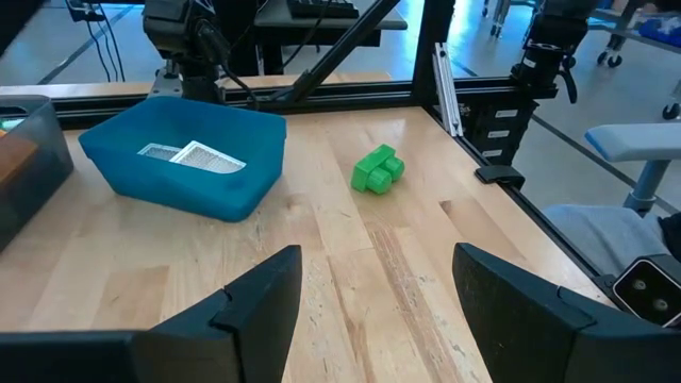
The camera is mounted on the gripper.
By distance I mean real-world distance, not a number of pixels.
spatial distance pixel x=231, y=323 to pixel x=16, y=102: 478 mm
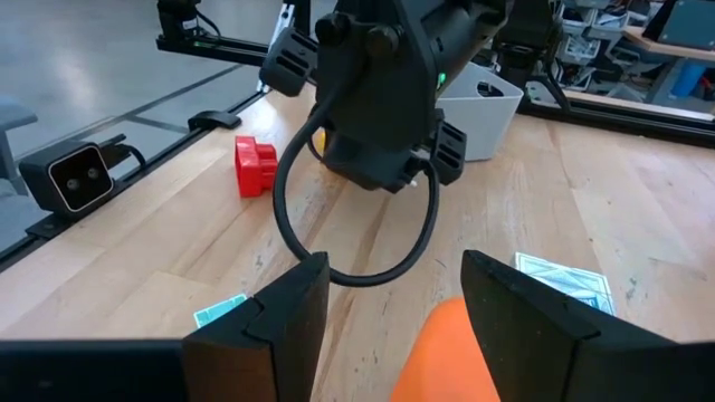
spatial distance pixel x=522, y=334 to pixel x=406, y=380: 71 mm
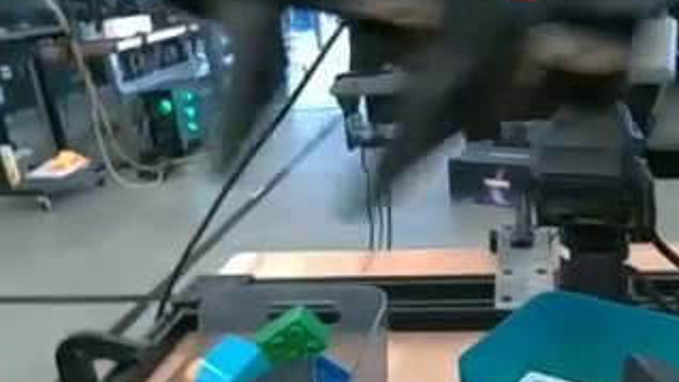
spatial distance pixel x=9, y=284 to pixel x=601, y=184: 3092 mm
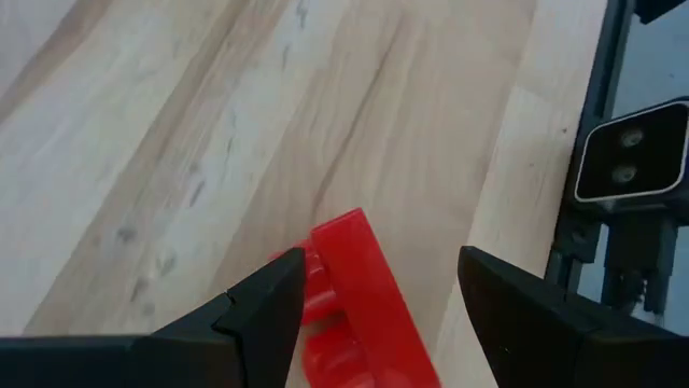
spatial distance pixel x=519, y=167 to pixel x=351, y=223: 105 mm
